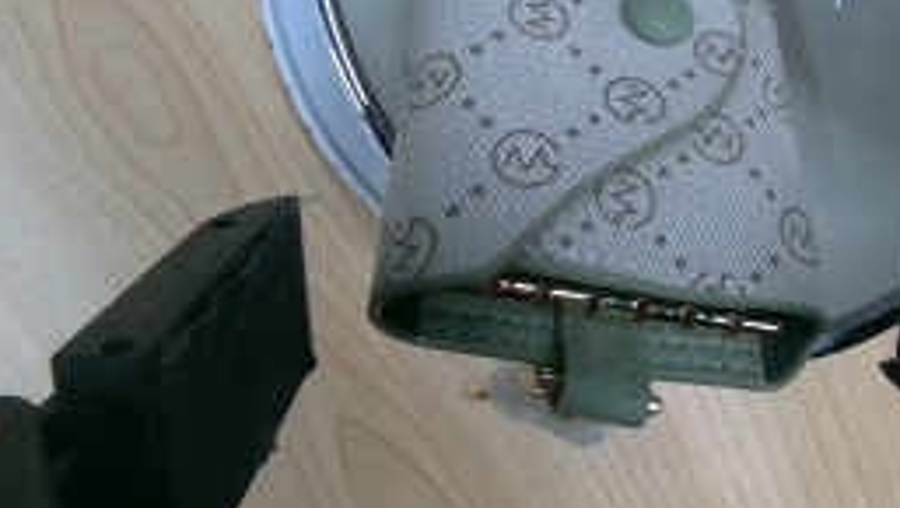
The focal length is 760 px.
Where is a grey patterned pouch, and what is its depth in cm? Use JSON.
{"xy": [597, 250], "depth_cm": 9.6}
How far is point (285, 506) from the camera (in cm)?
19.7
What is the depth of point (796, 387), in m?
0.228
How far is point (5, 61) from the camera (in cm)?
16.2
